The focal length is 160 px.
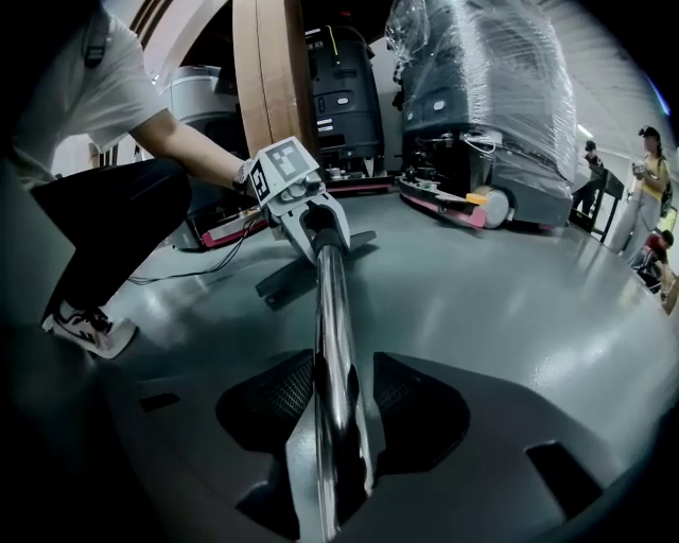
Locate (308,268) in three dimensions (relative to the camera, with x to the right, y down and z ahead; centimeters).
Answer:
(-5.3, -0.7, 25.3)

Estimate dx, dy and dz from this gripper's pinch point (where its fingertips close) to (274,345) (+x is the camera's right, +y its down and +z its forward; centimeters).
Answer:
(-8.4, 4.4, 9.0)

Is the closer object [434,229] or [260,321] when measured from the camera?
[260,321]

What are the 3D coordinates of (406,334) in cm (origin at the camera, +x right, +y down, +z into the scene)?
(8.4, 7.9, 19.1)

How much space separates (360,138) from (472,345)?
0.993 metres

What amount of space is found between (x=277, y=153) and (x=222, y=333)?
28.3cm

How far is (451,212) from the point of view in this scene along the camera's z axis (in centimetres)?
40.7

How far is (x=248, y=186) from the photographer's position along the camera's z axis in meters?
0.244

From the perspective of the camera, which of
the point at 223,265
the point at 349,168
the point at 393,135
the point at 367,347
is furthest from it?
the point at 393,135

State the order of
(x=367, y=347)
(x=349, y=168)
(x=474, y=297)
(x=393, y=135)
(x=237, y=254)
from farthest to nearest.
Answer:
(x=393, y=135)
(x=349, y=168)
(x=237, y=254)
(x=474, y=297)
(x=367, y=347)

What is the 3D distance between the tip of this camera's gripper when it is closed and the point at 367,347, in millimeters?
95

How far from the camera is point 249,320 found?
23.3 cm

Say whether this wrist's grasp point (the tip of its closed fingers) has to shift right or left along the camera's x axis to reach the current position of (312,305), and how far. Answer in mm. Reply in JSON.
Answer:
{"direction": "left", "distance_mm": 39}

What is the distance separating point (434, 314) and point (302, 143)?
0.437 metres

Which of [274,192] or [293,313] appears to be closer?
[274,192]

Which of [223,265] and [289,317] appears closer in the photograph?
[289,317]

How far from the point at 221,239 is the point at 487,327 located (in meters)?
0.749

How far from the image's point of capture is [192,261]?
46.2 centimetres

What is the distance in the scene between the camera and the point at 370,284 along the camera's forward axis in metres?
0.275

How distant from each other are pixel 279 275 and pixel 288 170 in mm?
155

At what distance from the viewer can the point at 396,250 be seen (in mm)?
358

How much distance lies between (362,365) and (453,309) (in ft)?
0.520

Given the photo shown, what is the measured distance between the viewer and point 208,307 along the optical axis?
0.267 m

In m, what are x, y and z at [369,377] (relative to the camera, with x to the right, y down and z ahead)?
(0.030, 0.112, 0.155)

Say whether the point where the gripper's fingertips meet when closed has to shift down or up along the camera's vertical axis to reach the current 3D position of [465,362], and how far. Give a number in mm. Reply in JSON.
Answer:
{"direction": "down", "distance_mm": 51}

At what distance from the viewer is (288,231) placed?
227mm

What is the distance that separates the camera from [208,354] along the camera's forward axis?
183 millimetres
